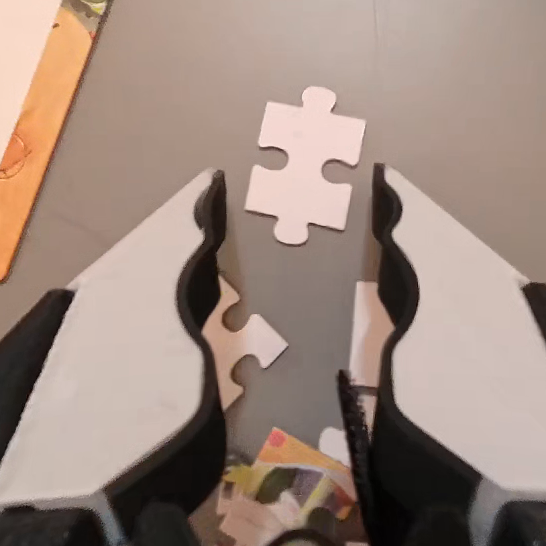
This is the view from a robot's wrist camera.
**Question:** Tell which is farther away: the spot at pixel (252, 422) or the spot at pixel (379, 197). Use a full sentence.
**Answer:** Of the spot at pixel (252, 422) and the spot at pixel (379, 197), the more remote from the camera is the spot at pixel (252, 422).

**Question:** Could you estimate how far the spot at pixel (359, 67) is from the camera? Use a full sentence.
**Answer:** From the look of it, the spot at pixel (359, 67) is 160 mm from the camera.

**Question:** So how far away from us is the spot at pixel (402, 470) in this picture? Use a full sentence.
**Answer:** Measured from the camera, the spot at pixel (402, 470) is 75 mm away.

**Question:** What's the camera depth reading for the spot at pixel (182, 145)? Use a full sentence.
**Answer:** The spot at pixel (182, 145) lies at roughly 168 mm from the camera.

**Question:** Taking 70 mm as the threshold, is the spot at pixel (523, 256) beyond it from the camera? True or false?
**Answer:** True

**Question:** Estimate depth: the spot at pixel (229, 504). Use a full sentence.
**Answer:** The spot at pixel (229, 504) is at a depth of 170 mm.

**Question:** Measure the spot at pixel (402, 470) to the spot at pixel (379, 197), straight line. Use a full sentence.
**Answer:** The distance from the spot at pixel (402, 470) to the spot at pixel (379, 197) is 67 mm.

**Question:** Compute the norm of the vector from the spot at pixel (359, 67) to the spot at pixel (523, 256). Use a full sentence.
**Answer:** The estimated distance from the spot at pixel (523, 256) to the spot at pixel (359, 67) is 76 mm.

